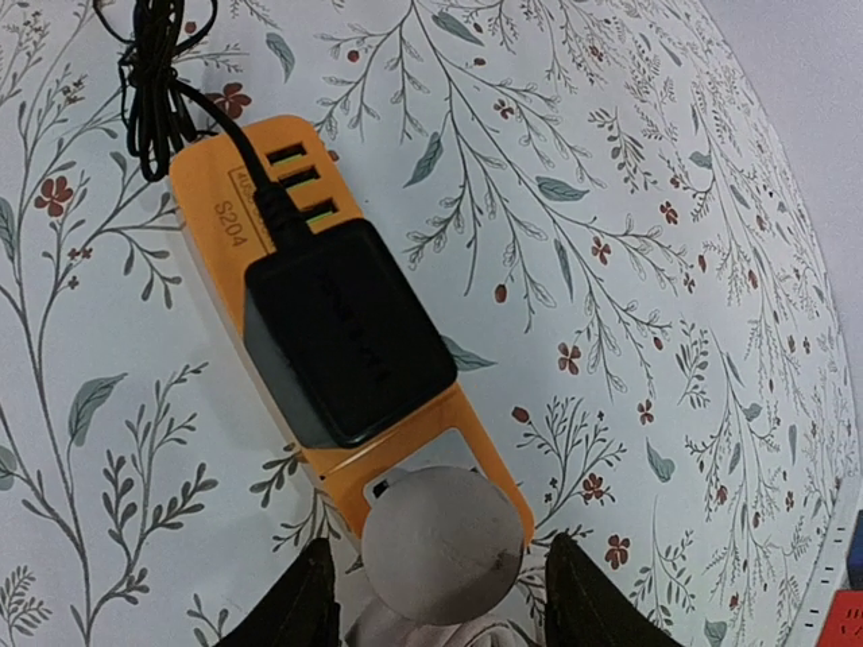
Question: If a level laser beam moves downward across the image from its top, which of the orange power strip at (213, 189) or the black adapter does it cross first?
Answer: The orange power strip

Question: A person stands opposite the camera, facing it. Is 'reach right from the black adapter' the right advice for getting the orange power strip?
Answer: Yes

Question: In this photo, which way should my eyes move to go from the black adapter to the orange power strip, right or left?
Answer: Left

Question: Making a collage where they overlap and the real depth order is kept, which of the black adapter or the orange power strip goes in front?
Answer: The black adapter

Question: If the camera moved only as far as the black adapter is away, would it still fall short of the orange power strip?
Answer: Yes

